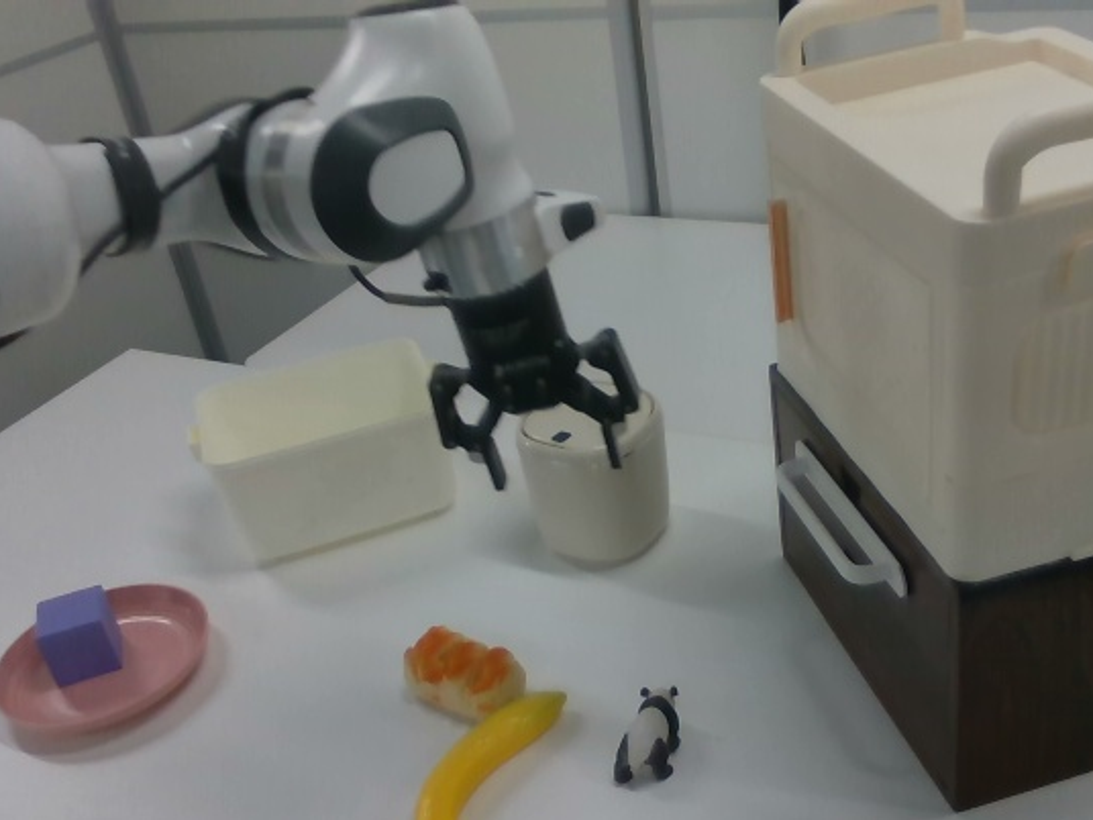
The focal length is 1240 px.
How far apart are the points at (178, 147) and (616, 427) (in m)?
0.349
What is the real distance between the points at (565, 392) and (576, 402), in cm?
1.1
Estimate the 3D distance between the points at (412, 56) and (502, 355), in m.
0.206
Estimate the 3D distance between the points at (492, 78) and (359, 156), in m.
0.120
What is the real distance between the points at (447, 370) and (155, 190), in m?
0.242
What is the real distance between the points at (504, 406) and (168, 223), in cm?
26.0
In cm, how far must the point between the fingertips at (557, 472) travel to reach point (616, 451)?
5.1
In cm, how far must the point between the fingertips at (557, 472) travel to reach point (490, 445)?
5.5
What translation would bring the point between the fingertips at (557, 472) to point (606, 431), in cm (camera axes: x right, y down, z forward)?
3.7, -2.9, -3.4
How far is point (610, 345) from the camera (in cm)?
86.8
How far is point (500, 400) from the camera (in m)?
0.887
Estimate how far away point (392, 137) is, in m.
0.704
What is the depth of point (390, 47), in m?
0.727
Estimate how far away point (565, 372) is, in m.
0.880
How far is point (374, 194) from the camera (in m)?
0.702
